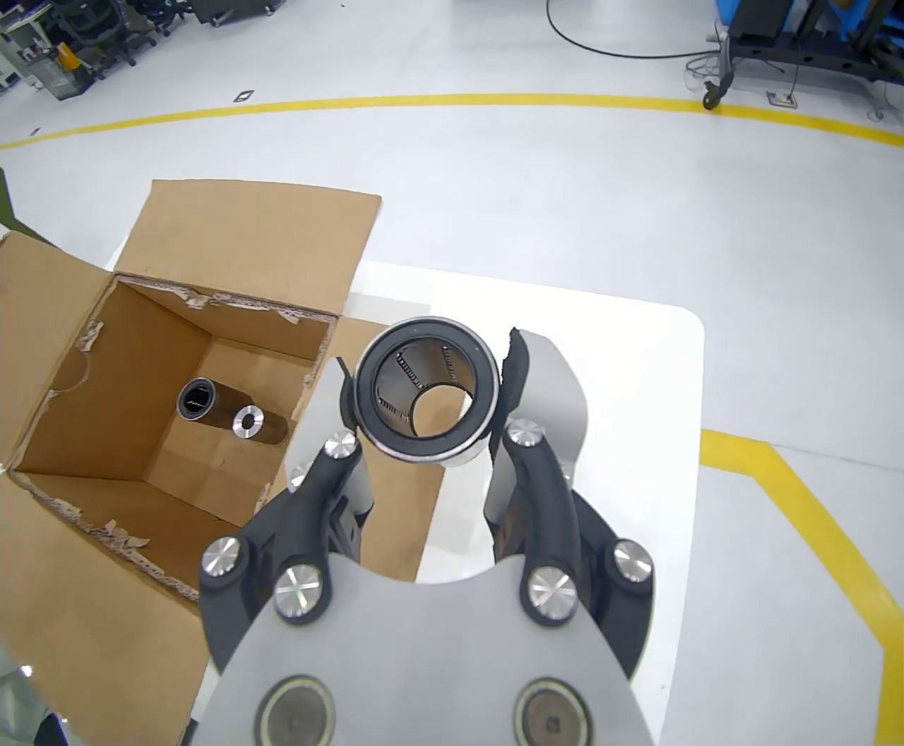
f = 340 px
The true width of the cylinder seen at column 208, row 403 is 0.064 metres.
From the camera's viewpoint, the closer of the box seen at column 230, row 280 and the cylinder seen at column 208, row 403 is the box.
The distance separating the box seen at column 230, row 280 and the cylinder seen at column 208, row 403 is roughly 0.149 metres.
